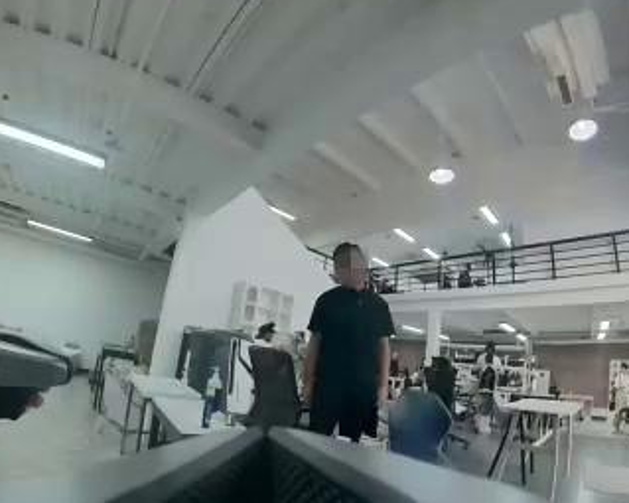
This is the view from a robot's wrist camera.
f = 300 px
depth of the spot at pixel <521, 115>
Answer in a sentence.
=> Measured from the camera, the spot at pixel <521, 115> is 522 centimetres away.
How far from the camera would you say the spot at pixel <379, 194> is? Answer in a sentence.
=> In camera coordinates, the spot at pixel <379, 194> has a depth of 866 centimetres.
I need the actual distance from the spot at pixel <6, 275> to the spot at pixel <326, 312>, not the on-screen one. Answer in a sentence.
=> From the spot at pixel <6, 275> to the spot at pixel <326, 312> it is 599 centimetres.
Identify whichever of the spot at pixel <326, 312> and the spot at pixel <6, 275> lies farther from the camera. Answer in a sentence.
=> Between the spot at pixel <326, 312> and the spot at pixel <6, 275>, the one lying at greater depth is the spot at pixel <6, 275>.
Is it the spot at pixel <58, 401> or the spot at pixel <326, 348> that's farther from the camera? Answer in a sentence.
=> Of the spot at pixel <58, 401> and the spot at pixel <326, 348>, the camera is farther from the spot at pixel <58, 401>.
